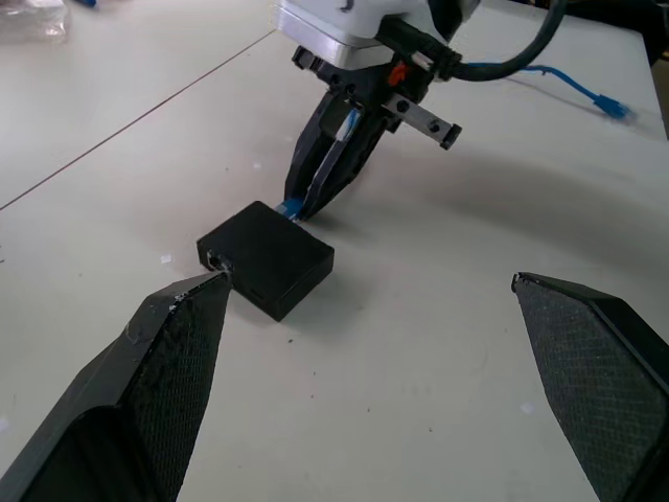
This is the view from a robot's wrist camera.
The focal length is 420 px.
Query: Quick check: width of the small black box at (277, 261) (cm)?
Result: 5.7 cm
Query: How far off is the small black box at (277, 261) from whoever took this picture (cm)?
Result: 20.3 cm
